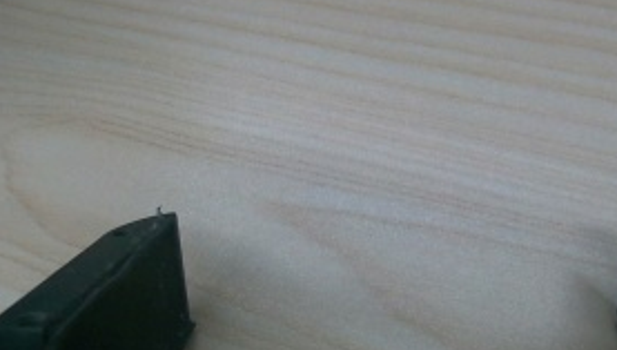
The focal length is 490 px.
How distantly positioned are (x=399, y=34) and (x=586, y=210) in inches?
2.67

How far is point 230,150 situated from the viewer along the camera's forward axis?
12.0 cm

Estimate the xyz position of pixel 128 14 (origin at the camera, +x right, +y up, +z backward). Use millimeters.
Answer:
(-51, 46, -148)

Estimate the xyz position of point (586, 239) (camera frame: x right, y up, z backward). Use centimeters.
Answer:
(6.1, -1.4, -9.9)

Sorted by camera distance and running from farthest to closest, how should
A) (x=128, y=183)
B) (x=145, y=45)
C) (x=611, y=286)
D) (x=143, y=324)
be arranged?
(x=145, y=45) > (x=128, y=183) > (x=611, y=286) > (x=143, y=324)

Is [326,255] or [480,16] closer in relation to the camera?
[326,255]

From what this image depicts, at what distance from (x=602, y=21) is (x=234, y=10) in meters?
0.105

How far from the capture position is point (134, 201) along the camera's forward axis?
0.115 meters

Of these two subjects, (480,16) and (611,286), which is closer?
(611,286)

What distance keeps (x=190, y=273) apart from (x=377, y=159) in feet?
0.161

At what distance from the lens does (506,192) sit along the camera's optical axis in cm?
10.6

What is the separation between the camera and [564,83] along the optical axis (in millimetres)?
121

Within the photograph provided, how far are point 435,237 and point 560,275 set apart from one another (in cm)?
2.7

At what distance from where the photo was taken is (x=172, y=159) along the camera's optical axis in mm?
120

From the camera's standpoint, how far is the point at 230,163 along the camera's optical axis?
4.63 inches

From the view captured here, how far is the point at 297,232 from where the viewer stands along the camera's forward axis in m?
0.107

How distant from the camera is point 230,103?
12.7 cm

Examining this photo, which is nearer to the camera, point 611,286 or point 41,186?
point 611,286

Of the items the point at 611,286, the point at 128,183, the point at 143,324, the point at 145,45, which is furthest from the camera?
the point at 145,45

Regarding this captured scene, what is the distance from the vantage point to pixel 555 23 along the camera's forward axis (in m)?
0.132

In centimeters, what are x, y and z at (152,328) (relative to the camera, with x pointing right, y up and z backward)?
(-2.3, -2.3, -7.4)

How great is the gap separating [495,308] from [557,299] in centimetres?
1.3

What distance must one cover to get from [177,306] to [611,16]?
13.6cm
